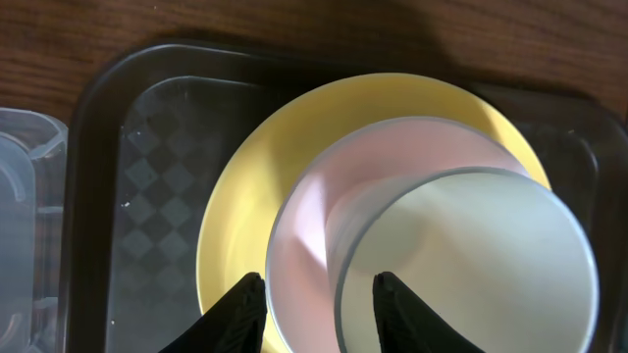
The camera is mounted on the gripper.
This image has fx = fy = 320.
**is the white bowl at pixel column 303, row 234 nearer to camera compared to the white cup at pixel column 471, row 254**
nope

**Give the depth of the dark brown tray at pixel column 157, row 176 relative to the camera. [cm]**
15.9 cm from the camera.

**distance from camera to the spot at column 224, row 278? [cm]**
Somewhere near 15.4 cm.

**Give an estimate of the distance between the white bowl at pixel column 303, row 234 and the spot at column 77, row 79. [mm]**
Roughly 133 mm.

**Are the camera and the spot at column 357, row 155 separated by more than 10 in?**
nope

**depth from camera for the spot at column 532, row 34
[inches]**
It's about 7.1 in away.

